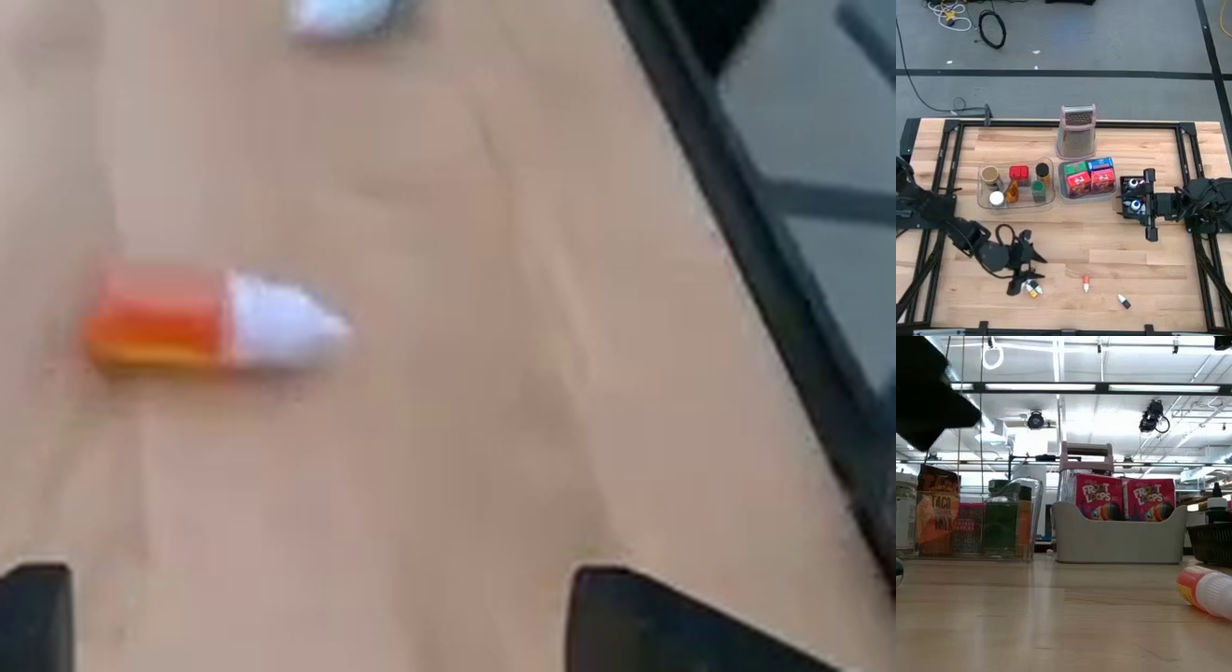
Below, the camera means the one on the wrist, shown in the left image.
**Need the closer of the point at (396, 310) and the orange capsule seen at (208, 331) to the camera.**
orange capsule seen at (208, 331)

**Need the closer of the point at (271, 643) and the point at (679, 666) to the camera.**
point at (679, 666)

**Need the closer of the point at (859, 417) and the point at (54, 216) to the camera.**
point at (54, 216)

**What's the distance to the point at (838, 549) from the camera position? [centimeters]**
30.0

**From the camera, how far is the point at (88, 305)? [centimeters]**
27.1

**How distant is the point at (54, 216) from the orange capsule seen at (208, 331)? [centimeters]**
5.0

